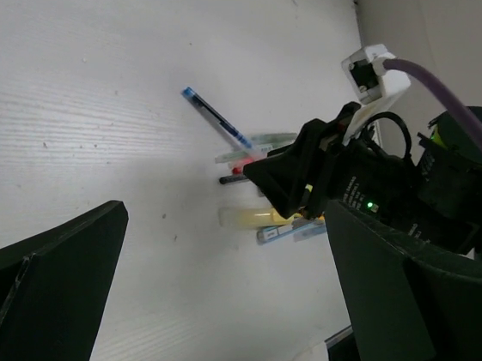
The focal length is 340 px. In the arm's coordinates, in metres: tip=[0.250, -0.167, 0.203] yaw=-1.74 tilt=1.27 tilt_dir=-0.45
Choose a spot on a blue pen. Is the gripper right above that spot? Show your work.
Blue pen: pixel (188, 93)
Spot straight below the gripper: (76, 235)
Gap right in the picture ~ 0.105 m
Gap up in the picture ~ 0.172 m
Picture right, in the arm's axes = (cos(yaw), sin(yaw)) = (cos(-1.74), sin(-1.74)) = (-0.168, -0.986)
Picture up, in the arm's axes = (-sin(yaw), cos(yaw)) = (0.986, -0.168)
Move = gap right * picture right + gap up * picture up = 0.105 * (-0.168, -0.986) + 0.172 * (0.986, -0.168) = (0.152, -0.132) m
Target = tip + move = (0.250, -0.167) + (0.152, -0.132) = (0.402, -0.299) m
Length of the move = sqrt(0.152**2 + (-0.132)**2) = 0.201 m
Lined up (within 0.02 m)? 0.201 >= 0.02, so no
